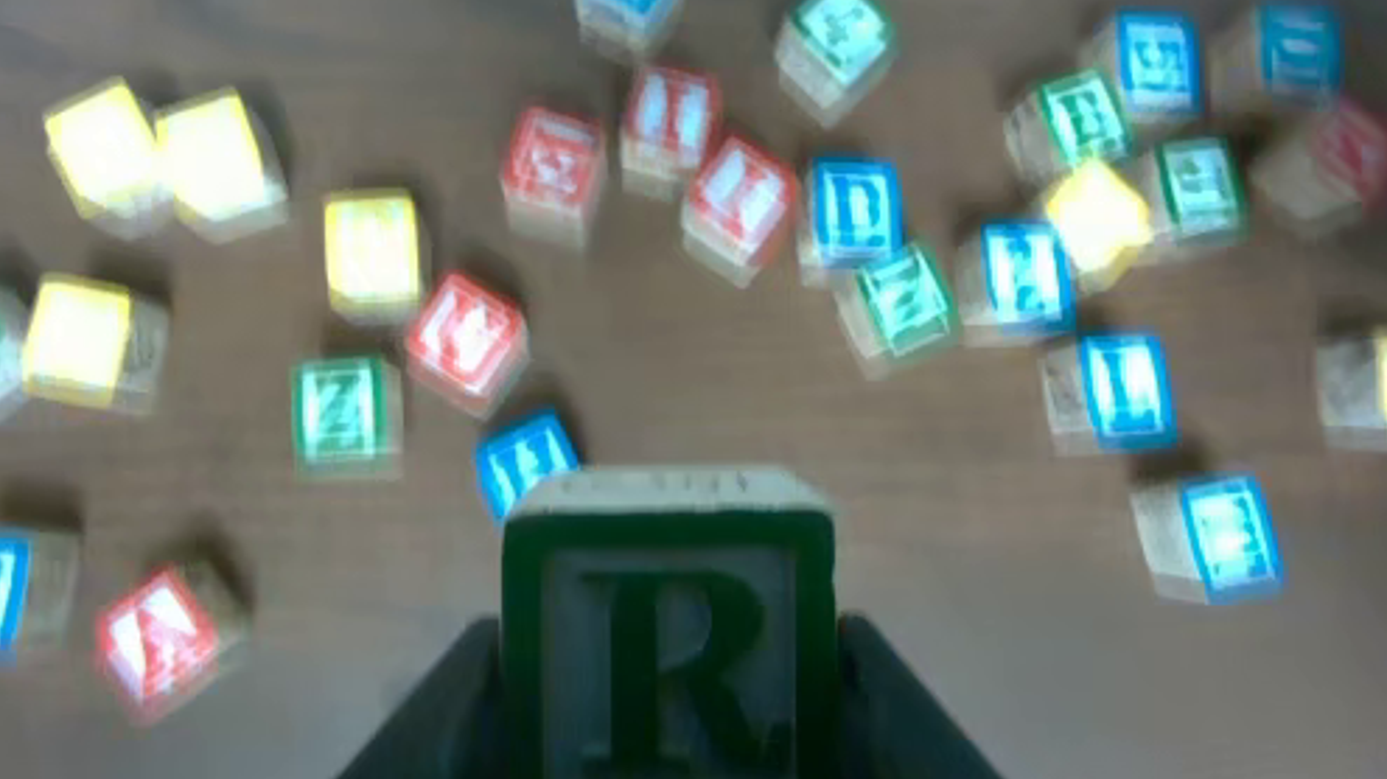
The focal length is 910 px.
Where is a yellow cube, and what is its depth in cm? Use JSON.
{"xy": [1096, 211], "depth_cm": 32.4}
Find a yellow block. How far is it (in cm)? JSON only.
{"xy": [74, 348], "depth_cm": 29.5}
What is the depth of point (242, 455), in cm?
32.3
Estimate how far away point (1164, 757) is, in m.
0.329
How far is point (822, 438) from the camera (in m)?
0.338
